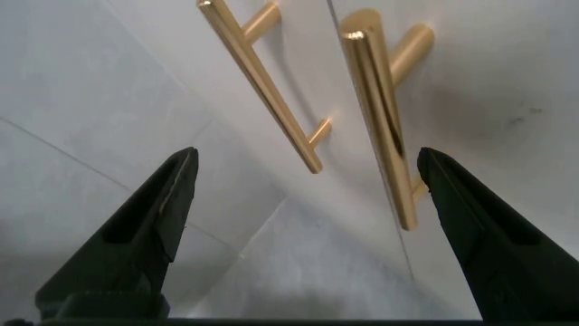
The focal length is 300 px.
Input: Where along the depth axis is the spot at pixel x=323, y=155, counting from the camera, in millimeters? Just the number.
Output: 298
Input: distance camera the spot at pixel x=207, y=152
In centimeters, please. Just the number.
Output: 63.6
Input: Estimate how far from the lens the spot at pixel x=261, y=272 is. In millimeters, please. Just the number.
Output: 812
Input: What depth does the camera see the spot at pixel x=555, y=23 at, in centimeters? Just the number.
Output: 7.6
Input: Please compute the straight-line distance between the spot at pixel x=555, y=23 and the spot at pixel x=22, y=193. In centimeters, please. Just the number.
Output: 61.1
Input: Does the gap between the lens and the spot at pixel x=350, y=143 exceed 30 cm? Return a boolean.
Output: False
